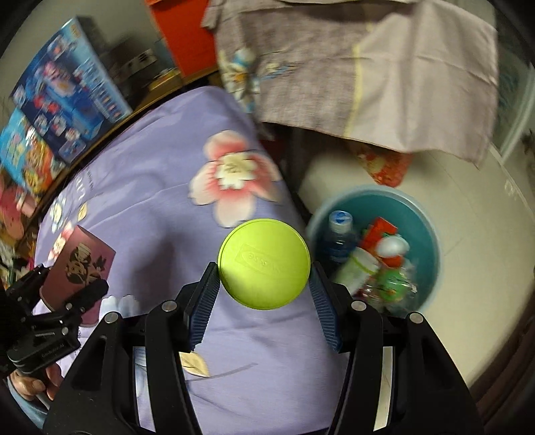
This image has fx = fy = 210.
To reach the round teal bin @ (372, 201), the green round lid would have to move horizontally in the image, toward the right.
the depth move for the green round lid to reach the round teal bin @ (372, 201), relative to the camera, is farther
